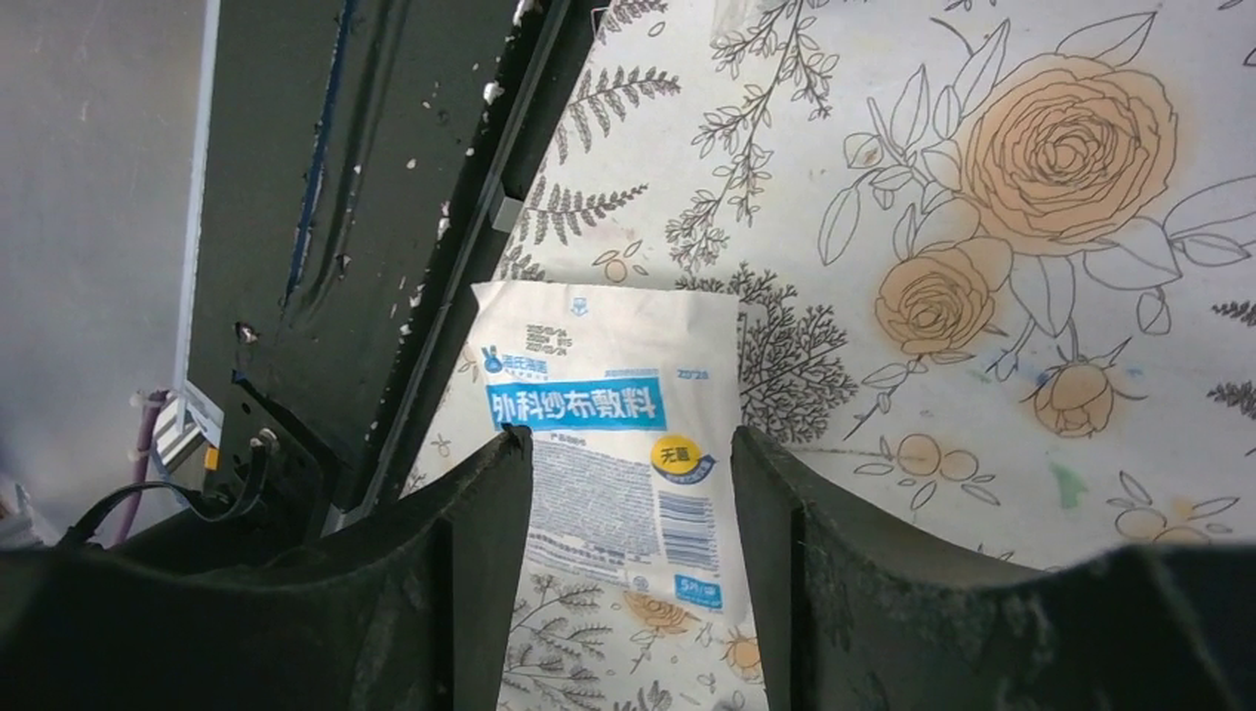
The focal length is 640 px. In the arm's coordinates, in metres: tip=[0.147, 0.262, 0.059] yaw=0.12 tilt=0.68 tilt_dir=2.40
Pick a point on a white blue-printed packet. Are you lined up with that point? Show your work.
White blue-printed packet: at (608, 359)
Going straight down, the gripper lands at: (681, 395)
Gap right in the image ≈ -0.023 m
Gap up in the image ≈ 0.006 m
Image right, in the arm's axes = (cos(yaw), sin(yaw)) = (cos(0.12), sin(0.12)) = (0.993, 0.120)
Image up, in the arm's axes = (-sin(yaw), cos(yaw)) = (-0.120, 0.993)
Move = gap right × image right + gap up × image up = -0.023 × (0.993, 0.120) + 0.006 × (-0.120, 0.993) = (-0.024, 0.003) m
Goal = tip + move = (0.147, 0.262) + (-0.024, 0.003) = (0.123, 0.265) m
Distance to move = √((-0.024)² + 0.003²) = 0.024 m
Lined up (within 0.02 m)? 0.024 ≥ 0.02, so no
